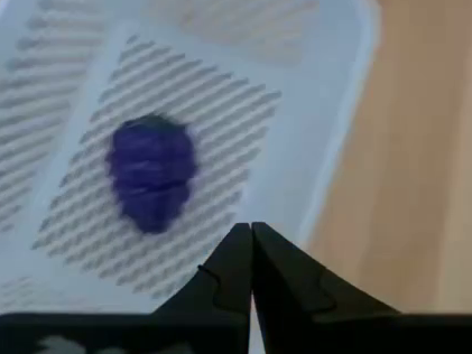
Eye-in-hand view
1. To get to the white basket near (230, 49) in this view, which way must the dark purple lumpy produce slide, left or right?
right
2. Is the dark purple lumpy produce less than 2.4 cm wide from edge to edge?
no
3. To get the dark purple lumpy produce onto the white basket near (230, 49), is the required image direction down or up?
up
